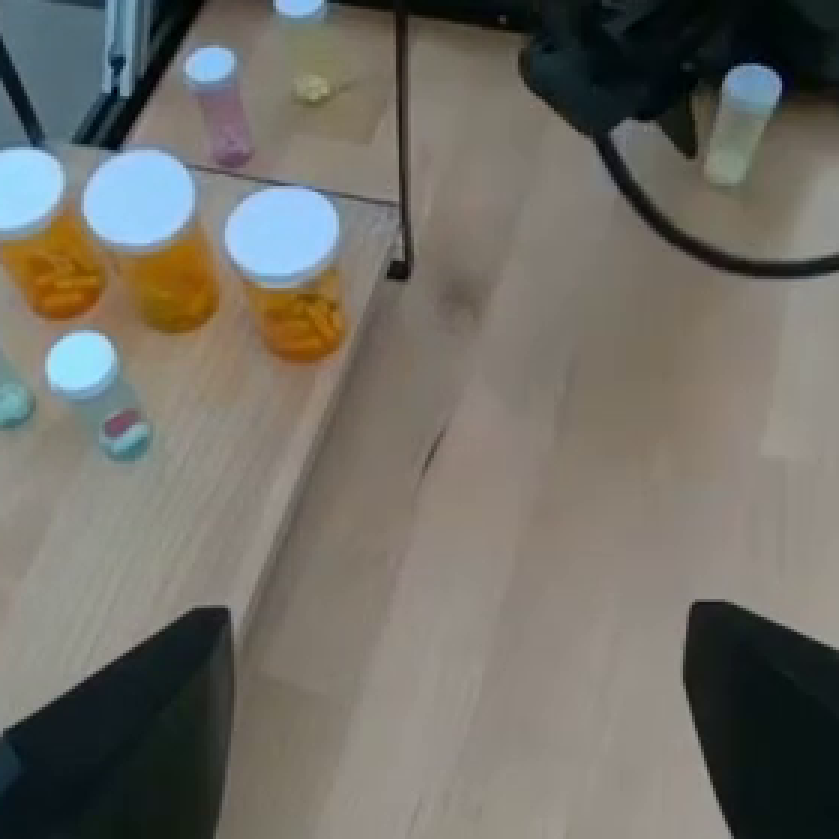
> For a 3 centimeters opening, is the white cap at column 283, row 223 narrow enough? (Y/N)
N
> what depth is the white cap at column 283, row 223 at
In camera coordinates, the white cap at column 283, row 223 has a depth of 38.4 centimeters.
